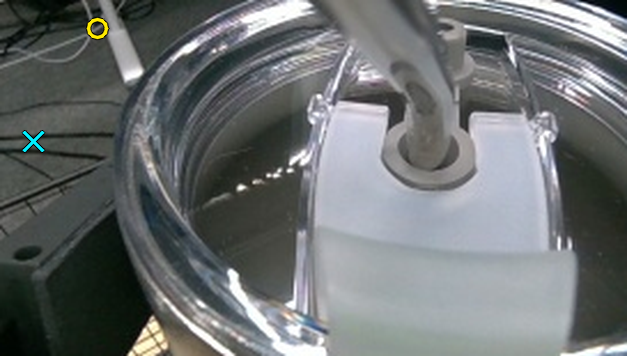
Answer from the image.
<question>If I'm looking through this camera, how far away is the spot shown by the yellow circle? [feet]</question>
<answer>around 6.3 feet</answer>
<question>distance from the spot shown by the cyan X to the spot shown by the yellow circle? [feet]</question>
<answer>around 2.0 feet</answer>
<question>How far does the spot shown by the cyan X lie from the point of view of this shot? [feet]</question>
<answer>around 5.0 feet</answer>
